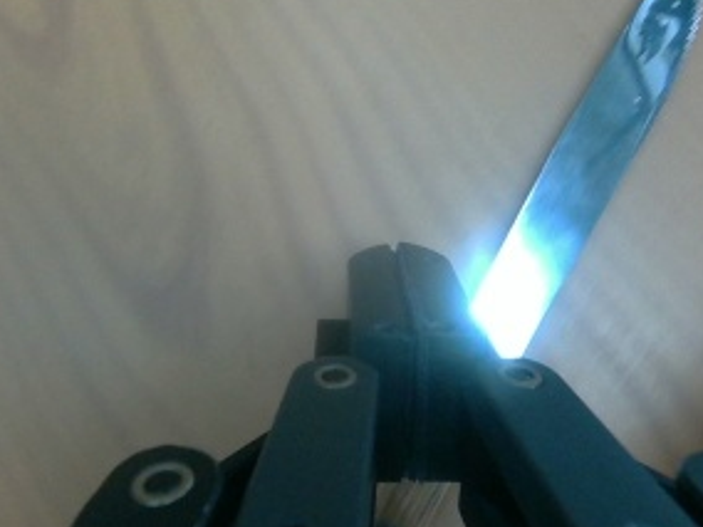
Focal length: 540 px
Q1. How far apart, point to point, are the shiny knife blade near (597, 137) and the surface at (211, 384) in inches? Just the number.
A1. 3.9

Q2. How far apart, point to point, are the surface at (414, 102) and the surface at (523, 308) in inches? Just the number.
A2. 2.0

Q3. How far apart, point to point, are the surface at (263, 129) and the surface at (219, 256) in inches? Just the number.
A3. 1.2

